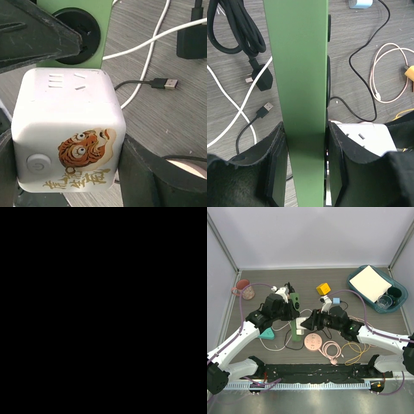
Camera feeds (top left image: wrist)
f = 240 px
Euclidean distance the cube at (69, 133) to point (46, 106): 18 millimetres
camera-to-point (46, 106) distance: 117 millimetres
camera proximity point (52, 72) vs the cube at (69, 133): the cube at (69, 133)
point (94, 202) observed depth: 331 millimetres
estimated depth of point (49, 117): 112 millimetres
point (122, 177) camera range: 139 millimetres
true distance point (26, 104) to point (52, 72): 33 millimetres
